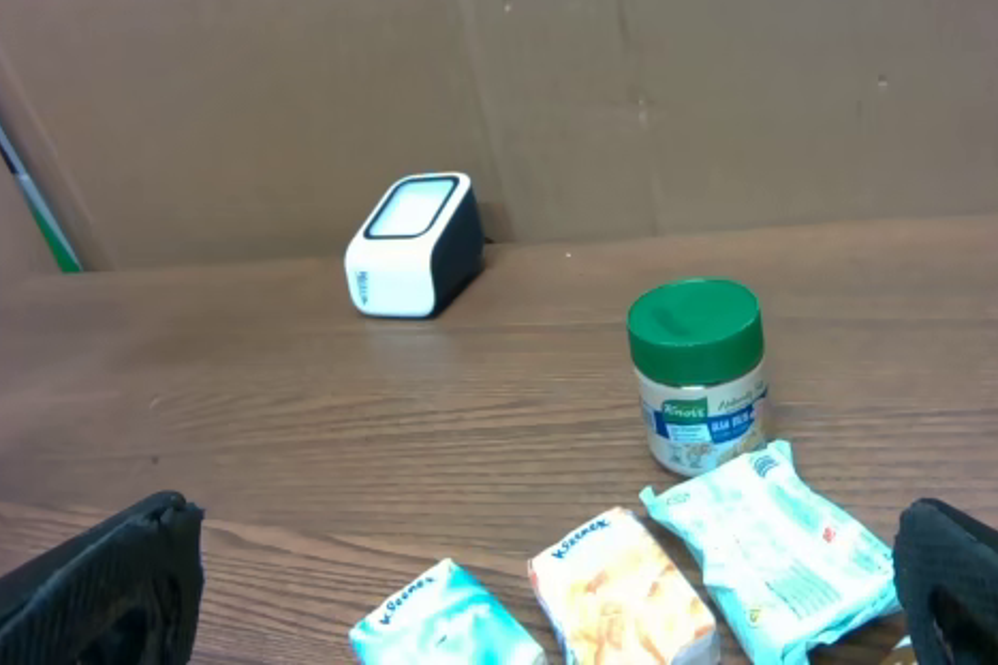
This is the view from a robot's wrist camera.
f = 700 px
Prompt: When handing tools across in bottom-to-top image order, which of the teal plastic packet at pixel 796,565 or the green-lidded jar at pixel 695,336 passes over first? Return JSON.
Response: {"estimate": "the teal plastic packet"}

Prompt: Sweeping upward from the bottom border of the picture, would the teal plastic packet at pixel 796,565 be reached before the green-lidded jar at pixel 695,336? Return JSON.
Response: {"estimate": "yes"}

